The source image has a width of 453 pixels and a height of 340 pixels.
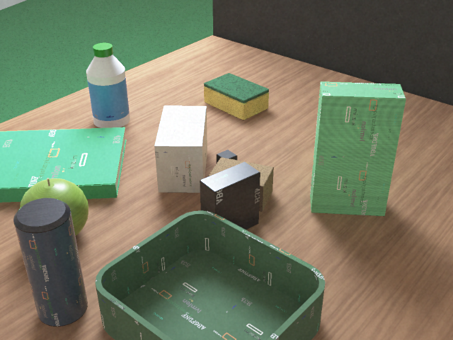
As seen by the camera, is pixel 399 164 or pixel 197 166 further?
pixel 399 164

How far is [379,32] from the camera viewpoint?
108.2 cm

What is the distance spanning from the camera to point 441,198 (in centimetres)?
79.7

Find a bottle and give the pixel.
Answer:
(107, 88)

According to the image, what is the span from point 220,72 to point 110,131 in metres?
0.330

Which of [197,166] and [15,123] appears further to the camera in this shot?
[15,123]

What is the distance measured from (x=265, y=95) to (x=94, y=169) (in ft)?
1.117

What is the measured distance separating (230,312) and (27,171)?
1.240 feet

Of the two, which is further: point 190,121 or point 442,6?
point 442,6

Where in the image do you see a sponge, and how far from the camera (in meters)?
(236,95), 0.982 meters

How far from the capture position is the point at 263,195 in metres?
0.762

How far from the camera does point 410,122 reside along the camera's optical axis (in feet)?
3.224

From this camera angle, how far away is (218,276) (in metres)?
0.666

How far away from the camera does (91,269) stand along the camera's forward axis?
68.1cm

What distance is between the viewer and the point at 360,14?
1.092 meters

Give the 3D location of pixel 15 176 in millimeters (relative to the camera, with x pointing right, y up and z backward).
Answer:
(-293, -9, -805)

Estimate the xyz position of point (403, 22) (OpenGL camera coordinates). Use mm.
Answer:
(319, 267, -1044)

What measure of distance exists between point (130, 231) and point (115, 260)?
0.133 metres

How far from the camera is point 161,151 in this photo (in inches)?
30.48
